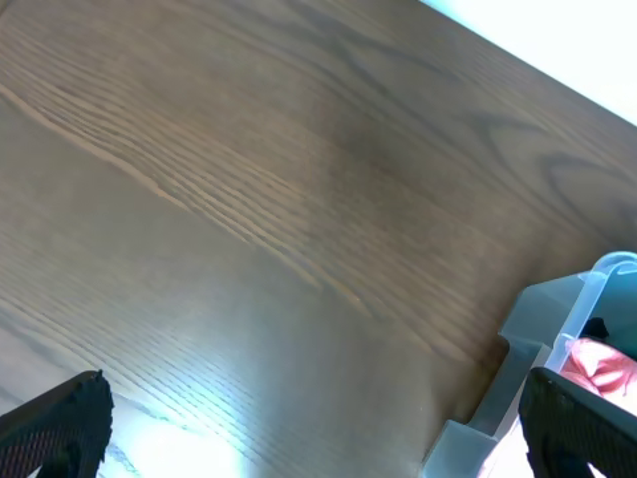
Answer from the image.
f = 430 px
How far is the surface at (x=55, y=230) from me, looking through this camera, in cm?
43.0
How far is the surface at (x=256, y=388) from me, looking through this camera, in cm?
43.3
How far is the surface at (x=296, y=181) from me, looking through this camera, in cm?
46.7
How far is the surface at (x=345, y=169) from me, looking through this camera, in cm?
47.5
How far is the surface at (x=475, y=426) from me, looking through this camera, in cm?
43.2
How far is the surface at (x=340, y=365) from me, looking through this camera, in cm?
44.5
